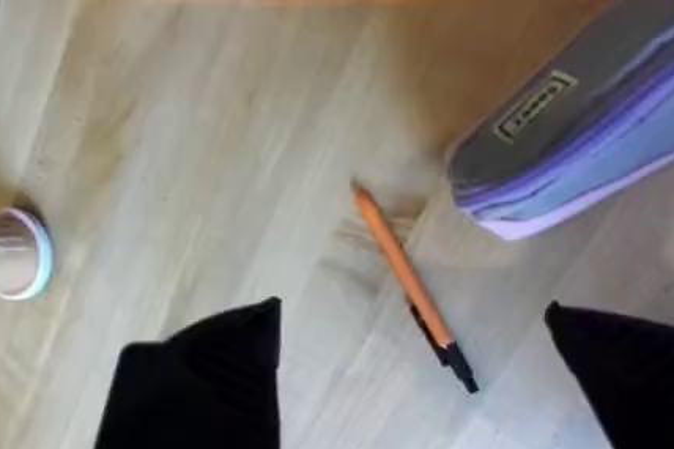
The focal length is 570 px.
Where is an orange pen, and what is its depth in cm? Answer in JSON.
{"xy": [411, 287], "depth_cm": 36.6}
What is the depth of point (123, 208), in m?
0.46
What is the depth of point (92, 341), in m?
0.49
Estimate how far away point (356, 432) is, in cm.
40.1
